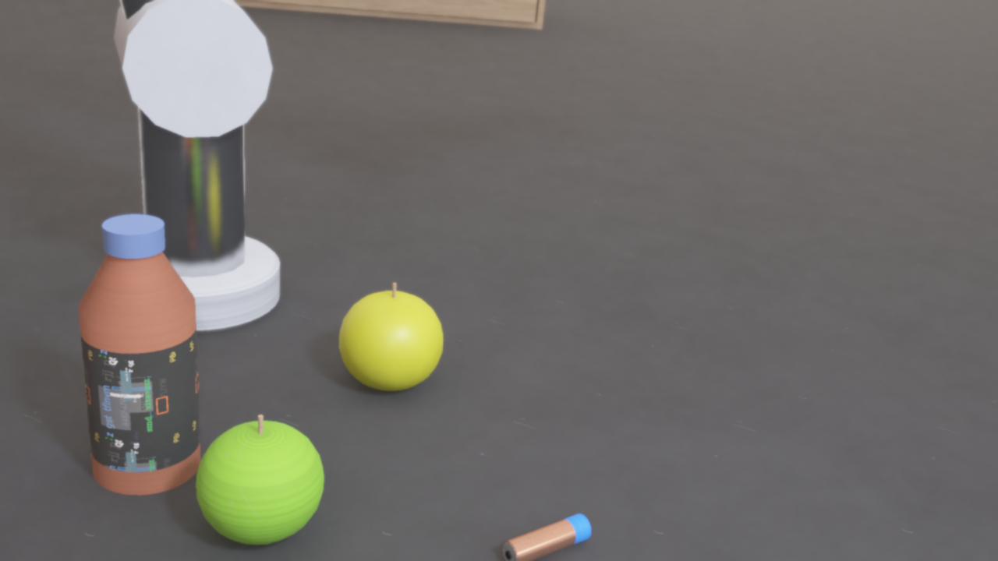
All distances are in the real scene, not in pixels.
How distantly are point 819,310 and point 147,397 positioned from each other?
586 millimetres

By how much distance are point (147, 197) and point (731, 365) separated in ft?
1.490

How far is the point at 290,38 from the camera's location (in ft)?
5.884

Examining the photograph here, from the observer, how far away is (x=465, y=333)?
29.59 inches

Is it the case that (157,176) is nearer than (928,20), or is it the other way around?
(157,176)

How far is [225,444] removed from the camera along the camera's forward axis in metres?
0.488

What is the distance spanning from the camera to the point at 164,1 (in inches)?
24.41

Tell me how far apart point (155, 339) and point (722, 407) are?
0.387 metres

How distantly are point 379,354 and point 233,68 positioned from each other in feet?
0.713

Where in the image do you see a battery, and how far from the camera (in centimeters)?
(547,539), 51.1 centimeters

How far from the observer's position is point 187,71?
64.0 cm

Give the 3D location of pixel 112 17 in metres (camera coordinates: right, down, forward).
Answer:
(-0.727, -0.495, 1.818)

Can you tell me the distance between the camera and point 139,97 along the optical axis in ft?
2.082

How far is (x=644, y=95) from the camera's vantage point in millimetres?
1628

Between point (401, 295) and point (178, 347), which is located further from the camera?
point (401, 295)

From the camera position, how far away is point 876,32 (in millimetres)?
2699

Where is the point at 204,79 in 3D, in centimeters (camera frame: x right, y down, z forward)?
(-19.7, -13.4, 64.6)

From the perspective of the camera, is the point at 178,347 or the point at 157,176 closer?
the point at 178,347
